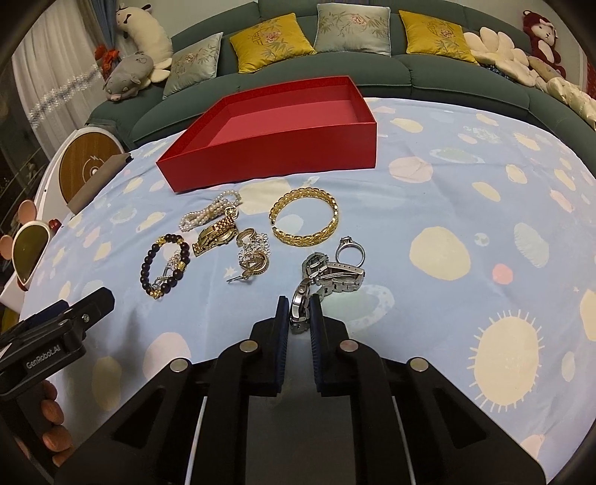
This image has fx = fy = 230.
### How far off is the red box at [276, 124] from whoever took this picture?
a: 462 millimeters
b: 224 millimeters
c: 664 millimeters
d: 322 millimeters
d

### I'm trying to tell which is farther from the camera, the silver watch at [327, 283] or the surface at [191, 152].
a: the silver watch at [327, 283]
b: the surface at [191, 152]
b

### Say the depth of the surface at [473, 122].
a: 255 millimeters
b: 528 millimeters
a

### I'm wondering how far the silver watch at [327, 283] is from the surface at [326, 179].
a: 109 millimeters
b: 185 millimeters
a

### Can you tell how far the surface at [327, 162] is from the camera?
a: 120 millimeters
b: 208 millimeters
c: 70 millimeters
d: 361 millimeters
b

